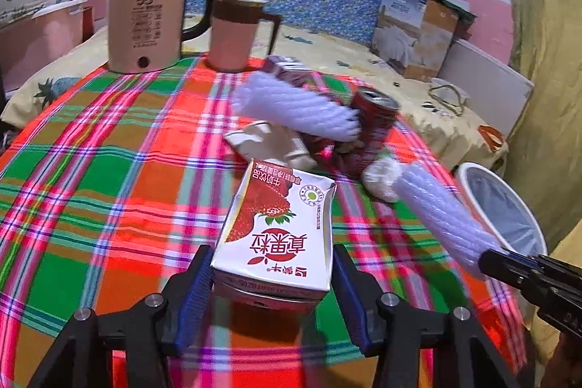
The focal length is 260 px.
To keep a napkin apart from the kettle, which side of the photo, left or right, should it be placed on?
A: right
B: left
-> A
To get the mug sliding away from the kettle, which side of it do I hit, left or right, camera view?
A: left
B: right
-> A
